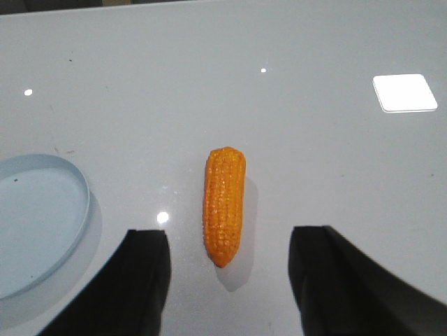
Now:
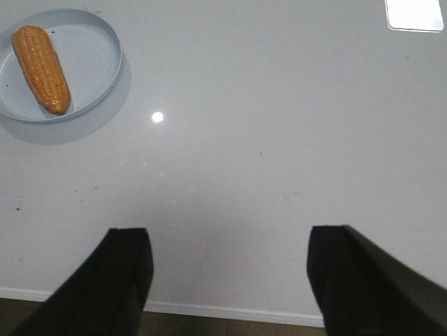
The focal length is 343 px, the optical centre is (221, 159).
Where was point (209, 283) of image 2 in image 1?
out of view
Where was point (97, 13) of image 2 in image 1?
[67, 153]
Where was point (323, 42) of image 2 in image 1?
[321, 157]
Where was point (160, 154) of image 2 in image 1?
hidden
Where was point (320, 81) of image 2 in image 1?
[326, 205]
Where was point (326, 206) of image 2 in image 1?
out of view
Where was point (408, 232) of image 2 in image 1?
out of view
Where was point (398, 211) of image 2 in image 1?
out of view
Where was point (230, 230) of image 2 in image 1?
out of view
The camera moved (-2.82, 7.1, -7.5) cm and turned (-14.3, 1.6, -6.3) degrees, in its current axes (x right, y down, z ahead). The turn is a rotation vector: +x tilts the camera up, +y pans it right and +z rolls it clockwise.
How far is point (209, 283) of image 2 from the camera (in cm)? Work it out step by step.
In image 1: out of view, so can't triangulate
Estimated depth: about 36.1 cm
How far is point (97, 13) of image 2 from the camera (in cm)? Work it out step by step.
In image 1: (67, 153)
Lens distortion: small
With the camera's turn undone = (67, 153) rotated by (14.3, -1.6, 6.3) degrees = (55, 46)
Shift in x = 55 - 97 = -42 px
Pixels from centre = 55 - 221 = -166 px
Depth = (focal length * move right - pixels from centre * move ahead) / shift = (343 * (-2.82) - (-166) * (-7.5)) / (-42) = (-967.26 - 1245) / (-42) = -2212.26 / (-42) = 52.7 cm
